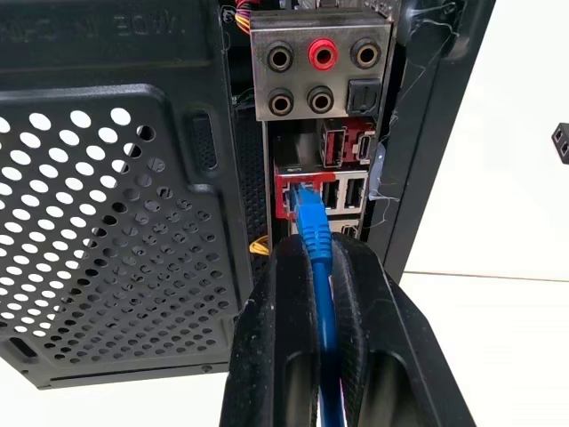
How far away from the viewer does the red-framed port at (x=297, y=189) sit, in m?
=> 0.126
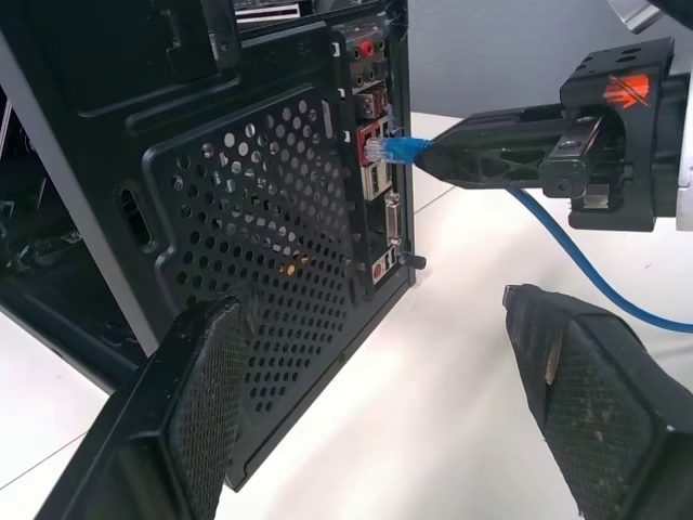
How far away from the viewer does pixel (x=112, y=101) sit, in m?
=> 0.122
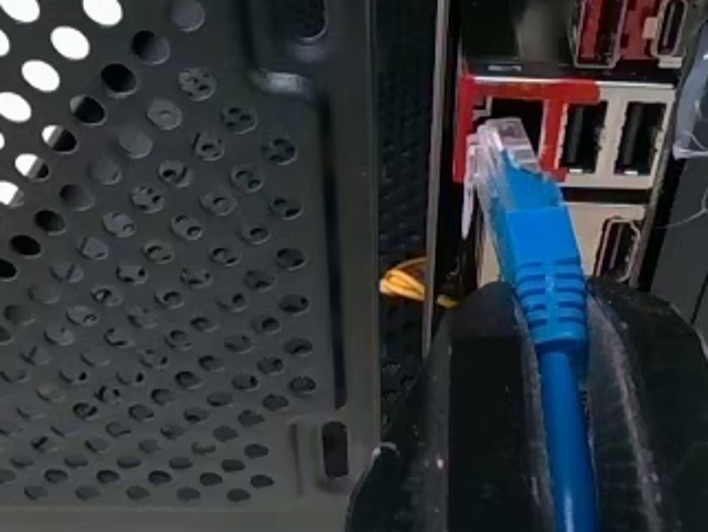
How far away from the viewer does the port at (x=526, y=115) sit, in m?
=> 0.131
